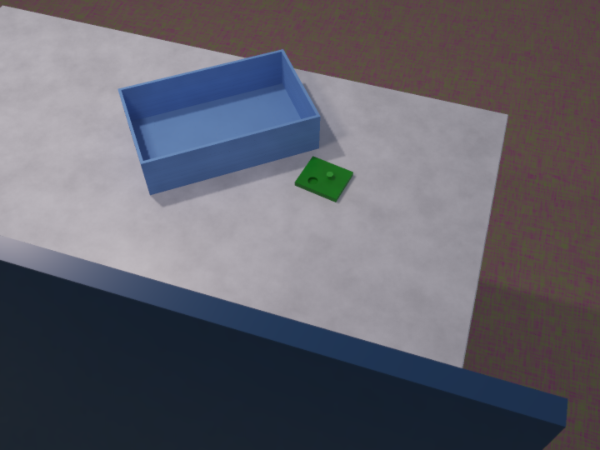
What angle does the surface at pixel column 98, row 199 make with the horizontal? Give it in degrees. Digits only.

0

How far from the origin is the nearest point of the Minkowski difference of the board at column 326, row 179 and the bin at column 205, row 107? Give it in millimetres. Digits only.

21

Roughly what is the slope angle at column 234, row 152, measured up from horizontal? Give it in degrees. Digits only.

90

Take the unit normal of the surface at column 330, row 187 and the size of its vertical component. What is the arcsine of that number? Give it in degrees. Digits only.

90

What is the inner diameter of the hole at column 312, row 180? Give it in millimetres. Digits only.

18

